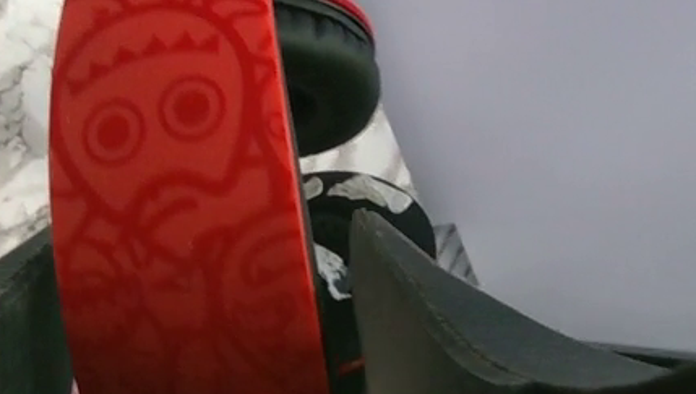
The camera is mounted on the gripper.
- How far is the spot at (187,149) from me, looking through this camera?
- ~3.8 inches.
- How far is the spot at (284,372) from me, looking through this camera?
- ~4.1 inches.
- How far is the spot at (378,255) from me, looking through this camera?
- ~4.7 inches.
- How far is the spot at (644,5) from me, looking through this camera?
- ~26.0 inches.
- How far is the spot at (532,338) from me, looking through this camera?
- ~3.4 inches.
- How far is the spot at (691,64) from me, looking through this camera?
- ~26.5 inches.
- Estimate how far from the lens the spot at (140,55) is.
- ~3.9 inches.
